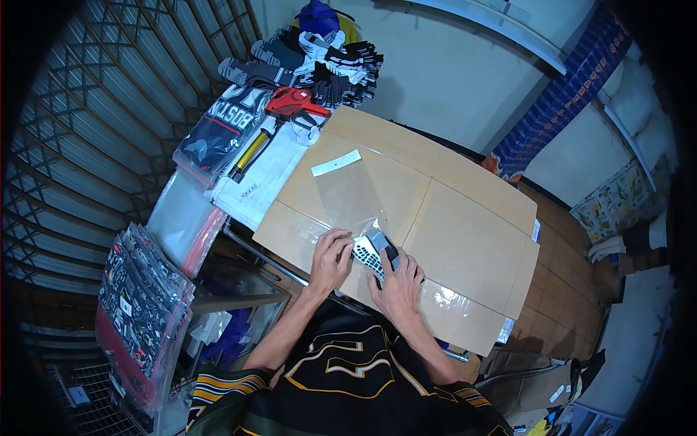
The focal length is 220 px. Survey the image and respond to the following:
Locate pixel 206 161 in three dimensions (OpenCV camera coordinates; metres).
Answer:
(-0.440, -0.198, 0.597)

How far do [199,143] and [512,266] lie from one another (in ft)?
3.583

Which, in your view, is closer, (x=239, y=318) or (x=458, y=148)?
(x=239, y=318)

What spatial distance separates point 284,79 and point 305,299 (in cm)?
73.9

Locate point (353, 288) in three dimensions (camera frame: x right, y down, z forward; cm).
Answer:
(2.2, 15.9, 52.6)

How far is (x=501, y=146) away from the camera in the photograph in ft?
3.941

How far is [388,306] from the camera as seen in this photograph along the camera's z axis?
434mm

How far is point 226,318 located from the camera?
0.688 m

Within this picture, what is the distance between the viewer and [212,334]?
2.057 feet

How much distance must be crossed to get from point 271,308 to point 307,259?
979 millimetres

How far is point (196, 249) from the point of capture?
0.641 m

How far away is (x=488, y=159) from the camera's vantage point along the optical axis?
1.362 m

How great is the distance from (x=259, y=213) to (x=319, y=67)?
1.879 feet

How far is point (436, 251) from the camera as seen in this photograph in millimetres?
537

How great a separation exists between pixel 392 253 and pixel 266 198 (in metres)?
0.377

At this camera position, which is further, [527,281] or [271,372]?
[527,281]

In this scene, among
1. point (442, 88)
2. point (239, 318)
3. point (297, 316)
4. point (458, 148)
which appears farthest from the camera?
point (458, 148)

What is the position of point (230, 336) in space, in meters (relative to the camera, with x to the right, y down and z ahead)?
(-0.513, 0.512, 0.820)

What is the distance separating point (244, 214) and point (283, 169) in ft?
0.569

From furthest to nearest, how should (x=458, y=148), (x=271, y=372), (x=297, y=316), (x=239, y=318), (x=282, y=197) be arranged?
(x=458, y=148)
(x=239, y=318)
(x=282, y=197)
(x=297, y=316)
(x=271, y=372)

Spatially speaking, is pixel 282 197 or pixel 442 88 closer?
pixel 282 197

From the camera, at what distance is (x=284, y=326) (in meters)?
0.440

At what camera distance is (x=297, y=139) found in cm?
65.4
